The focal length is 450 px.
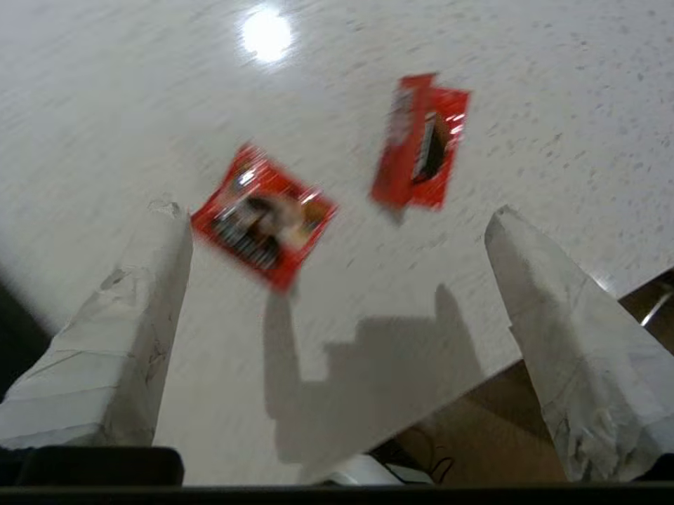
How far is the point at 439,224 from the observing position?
0.236 m

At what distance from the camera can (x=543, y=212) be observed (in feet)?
0.789

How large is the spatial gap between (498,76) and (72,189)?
218 millimetres

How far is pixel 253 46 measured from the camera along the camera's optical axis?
214 mm

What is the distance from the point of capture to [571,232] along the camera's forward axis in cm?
24.3

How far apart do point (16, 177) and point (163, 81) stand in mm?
90

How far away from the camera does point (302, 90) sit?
0.219 metres

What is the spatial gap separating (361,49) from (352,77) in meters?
0.014

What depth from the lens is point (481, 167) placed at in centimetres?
23.3

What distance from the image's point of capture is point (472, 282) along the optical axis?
24.3 cm

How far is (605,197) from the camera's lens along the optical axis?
241 mm

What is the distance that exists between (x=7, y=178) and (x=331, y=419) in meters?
0.211

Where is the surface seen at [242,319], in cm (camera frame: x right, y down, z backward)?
(-5.0, 3.5, -23.6)

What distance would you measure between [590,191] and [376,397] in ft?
0.506

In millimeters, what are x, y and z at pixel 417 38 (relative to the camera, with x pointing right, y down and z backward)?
(38, -102, -219)

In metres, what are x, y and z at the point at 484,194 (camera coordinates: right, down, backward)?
(0.074, -0.029, -0.235)

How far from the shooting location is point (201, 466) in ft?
0.813

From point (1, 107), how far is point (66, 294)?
0.324 feet
